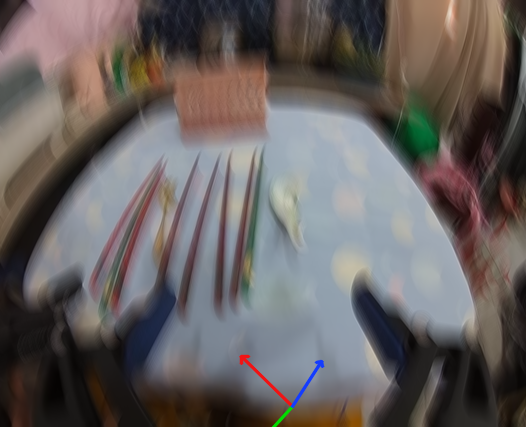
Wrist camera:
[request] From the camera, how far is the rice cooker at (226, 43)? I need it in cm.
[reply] 74.1 cm
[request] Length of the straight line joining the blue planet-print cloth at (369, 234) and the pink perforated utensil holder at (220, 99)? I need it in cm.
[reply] 35.4 cm
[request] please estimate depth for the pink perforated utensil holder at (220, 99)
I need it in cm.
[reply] 37.6 cm
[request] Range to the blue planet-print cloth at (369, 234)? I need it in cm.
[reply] 24.4 cm
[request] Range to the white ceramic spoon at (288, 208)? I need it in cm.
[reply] 27.0 cm
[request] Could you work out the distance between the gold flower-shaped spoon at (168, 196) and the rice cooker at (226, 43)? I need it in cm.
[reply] 87.3 cm
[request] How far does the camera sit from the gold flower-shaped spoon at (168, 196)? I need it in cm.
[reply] 28.6 cm
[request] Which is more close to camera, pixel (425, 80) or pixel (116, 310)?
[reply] Pixel (116, 310)
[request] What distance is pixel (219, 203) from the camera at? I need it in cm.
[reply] 28.3 cm
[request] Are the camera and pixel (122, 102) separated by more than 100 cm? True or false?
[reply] False
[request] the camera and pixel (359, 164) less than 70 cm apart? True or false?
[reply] True
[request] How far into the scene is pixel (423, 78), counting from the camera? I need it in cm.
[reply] 81.7 cm
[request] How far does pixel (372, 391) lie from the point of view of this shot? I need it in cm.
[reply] 12.6 cm
